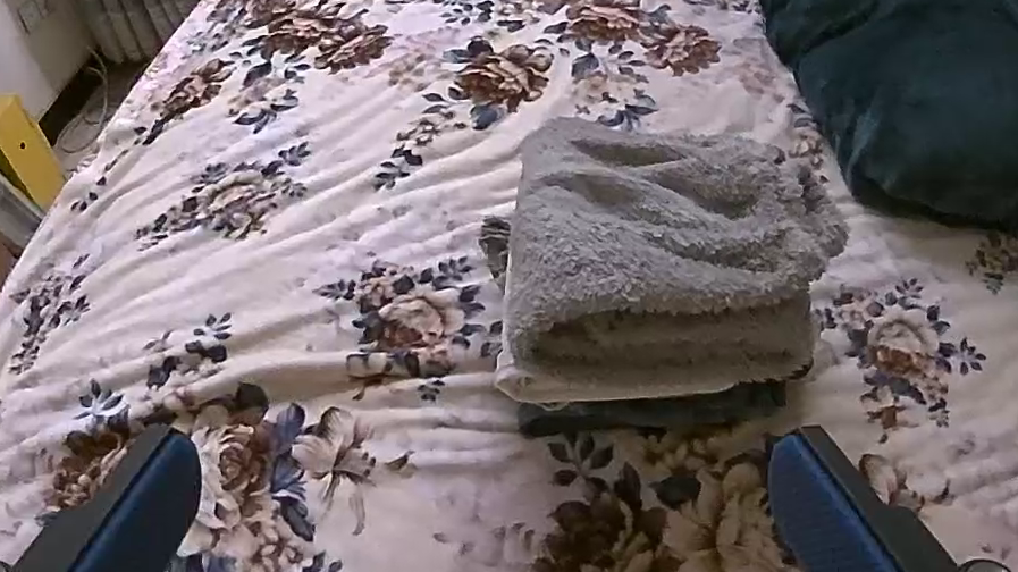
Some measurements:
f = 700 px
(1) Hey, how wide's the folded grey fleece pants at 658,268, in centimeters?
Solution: 26.5 centimeters or so.
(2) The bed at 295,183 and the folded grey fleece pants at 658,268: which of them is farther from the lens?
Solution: The bed is deeper.
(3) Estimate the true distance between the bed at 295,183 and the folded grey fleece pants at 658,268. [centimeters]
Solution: ~64.3 centimeters
